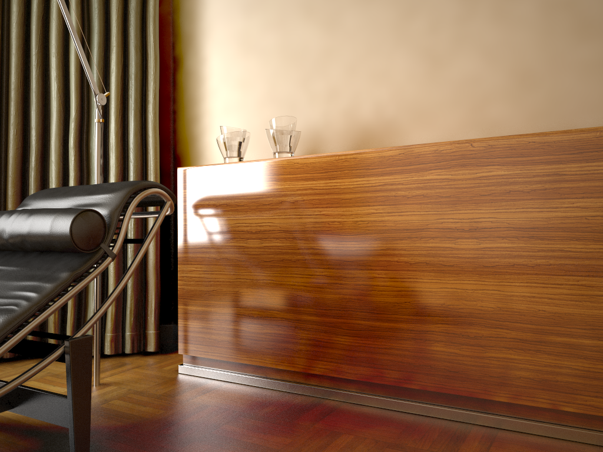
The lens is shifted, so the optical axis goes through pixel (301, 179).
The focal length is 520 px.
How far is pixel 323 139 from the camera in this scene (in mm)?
2450

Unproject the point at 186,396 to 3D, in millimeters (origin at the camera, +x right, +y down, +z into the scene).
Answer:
(-432, 817, 1950)

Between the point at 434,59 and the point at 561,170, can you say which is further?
the point at 434,59

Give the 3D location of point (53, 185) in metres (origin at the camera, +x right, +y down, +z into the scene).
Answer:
(-1.24, 0.03, 2.60)

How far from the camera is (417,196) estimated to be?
1750 mm

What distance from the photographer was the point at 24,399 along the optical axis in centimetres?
155

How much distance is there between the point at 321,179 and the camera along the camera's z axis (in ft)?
6.36

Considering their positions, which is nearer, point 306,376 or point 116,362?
point 306,376

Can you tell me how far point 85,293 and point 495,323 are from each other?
198 cm

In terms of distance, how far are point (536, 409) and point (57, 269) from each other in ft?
4.85

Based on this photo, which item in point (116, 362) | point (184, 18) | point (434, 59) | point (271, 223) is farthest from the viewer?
point (184, 18)

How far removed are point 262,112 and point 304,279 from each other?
39.9 inches

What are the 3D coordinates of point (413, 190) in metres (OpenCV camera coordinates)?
(0.38, 0.04, 1.76)

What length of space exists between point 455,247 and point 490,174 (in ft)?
0.85

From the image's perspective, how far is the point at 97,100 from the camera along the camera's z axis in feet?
7.19

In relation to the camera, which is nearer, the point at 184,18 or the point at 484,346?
the point at 484,346

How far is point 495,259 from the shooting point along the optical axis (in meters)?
1.61

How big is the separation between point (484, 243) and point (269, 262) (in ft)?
2.69

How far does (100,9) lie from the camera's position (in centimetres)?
270

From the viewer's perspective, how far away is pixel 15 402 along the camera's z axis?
1575 millimetres

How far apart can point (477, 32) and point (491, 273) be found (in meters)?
1.03

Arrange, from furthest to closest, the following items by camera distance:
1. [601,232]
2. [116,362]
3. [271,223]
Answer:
[116,362]
[271,223]
[601,232]

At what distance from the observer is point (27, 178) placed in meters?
2.66
